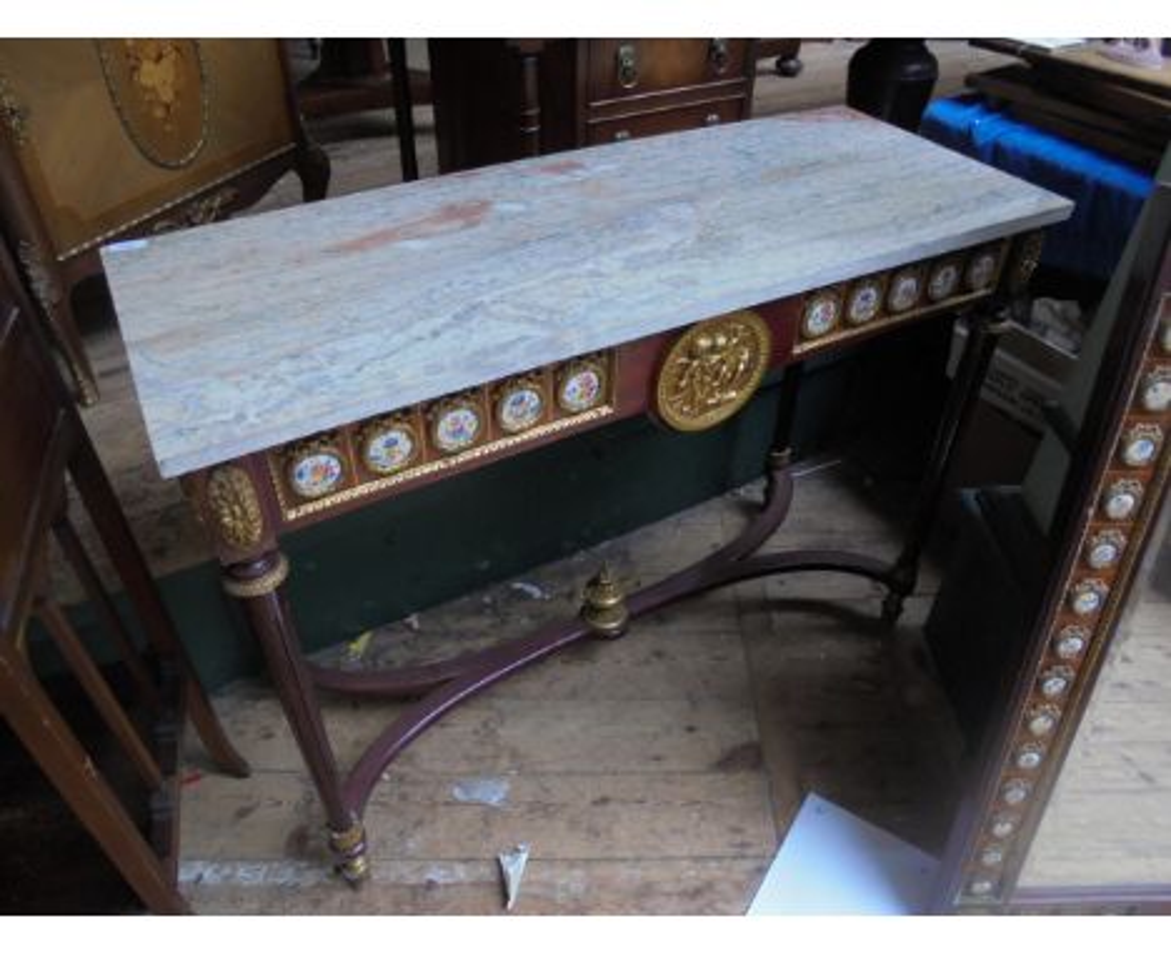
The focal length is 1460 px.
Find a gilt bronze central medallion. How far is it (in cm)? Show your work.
Position in the image: (711, 371)
Endpoints: (666, 421), (761, 319)
Span in the image = √((761 - 666)² + (421 - 319)²) = 139 px
True span ≈ 18.0 cm
Depth = focal length × true span / span in the image = 1460 × 18.0 / 139 = 189.1 cm
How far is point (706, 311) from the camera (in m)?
1.785
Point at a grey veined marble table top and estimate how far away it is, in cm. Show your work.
Position in the image: (524, 269)
Endpoints: (133, 351), (1064, 201)
Span in the image = √((1064 - 133)² + (351 - 201)²) = 943 px
True span ≈ 120.1 cm
Depth = focal length × true span / span in the image = 1460 × 120.1 / 943 = 185.9 cm
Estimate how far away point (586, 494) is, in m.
2.756
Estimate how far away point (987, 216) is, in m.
1.979
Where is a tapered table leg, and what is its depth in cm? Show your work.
Position in the image: (299, 699)
Endpoints: (251, 561), (361, 879)
Span in the image = √((361 - 251)² + (879 - 561)²) = 336 px
True span ≈ 41.9 cm
Depth = focal length × true span / span in the image = 1460 × 41.9 / 336 = 182.1 cm
